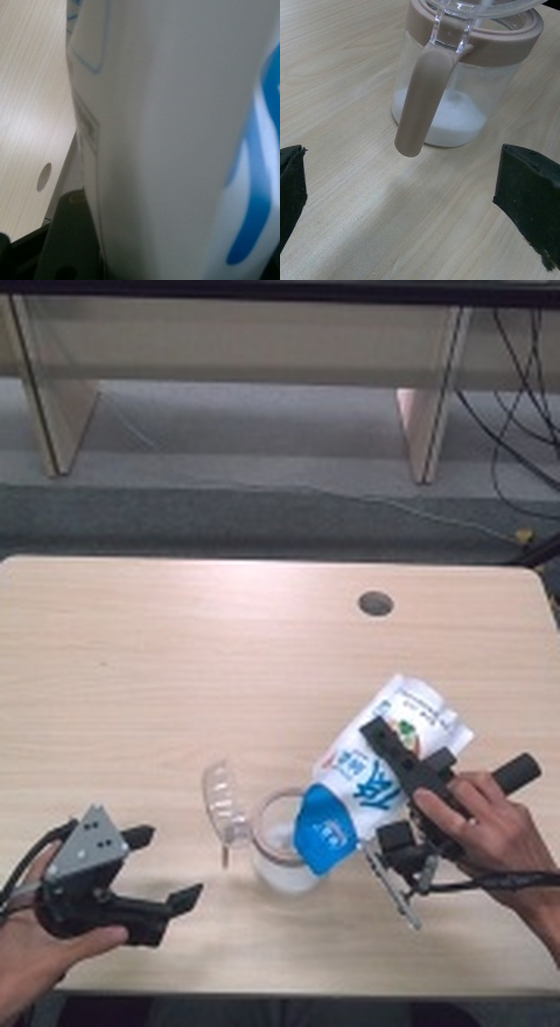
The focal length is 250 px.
Depth-wise, of the point at (435, 208) and the point at (371, 260), the nearer is the point at (371, 260).
Comparing the point at (536, 69) with the point at (502, 202), the nearer to the camera is the point at (502, 202).
The point at (551, 144) sits 9.3 inches from the camera.
The actual distance between the point at (536, 69) and the point at (435, 208) is close to 9.1 inches.
Of the point at (424, 41) and the point at (540, 205), the more remote from the camera is the point at (424, 41).
The 3D distance between the point at (371, 260) and the point at (551, 144) comes to 7.1 inches.
